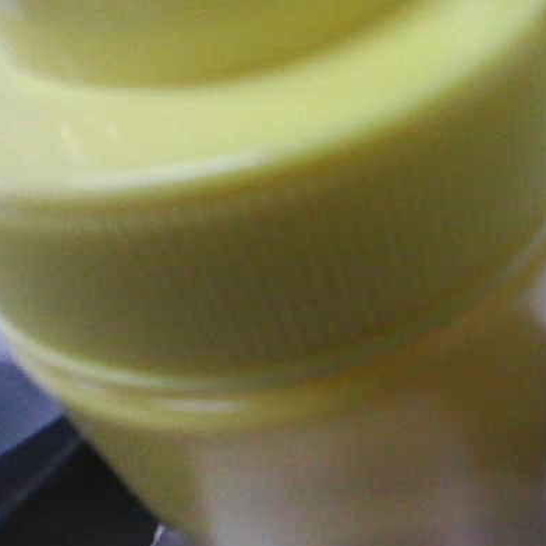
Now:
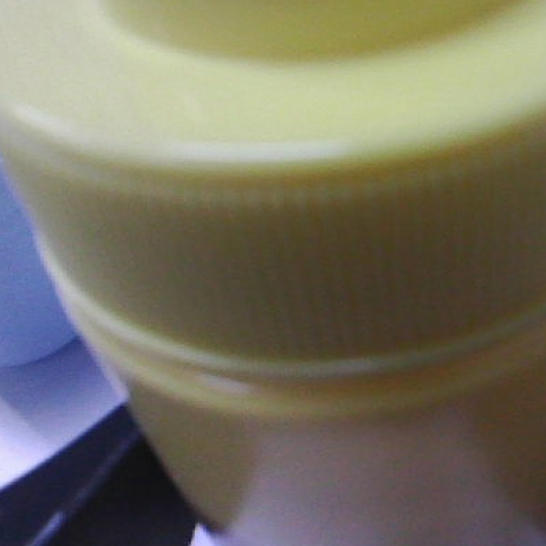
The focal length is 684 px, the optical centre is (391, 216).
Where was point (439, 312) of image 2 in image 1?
moved
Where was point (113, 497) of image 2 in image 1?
on the gripper
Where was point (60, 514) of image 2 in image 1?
on the gripper
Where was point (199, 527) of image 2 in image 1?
on the gripper
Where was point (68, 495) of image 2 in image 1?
on the gripper
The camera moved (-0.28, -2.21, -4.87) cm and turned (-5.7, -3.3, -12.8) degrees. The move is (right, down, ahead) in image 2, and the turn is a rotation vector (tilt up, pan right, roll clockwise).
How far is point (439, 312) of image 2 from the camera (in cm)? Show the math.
In image 1: it moved, so can't triangulate
Depth by eye ≈ 6.2 cm
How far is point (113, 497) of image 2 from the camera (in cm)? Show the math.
In image 1: it moves with the camera, so can't triangulate
Depth by eye ≈ 7.2 cm
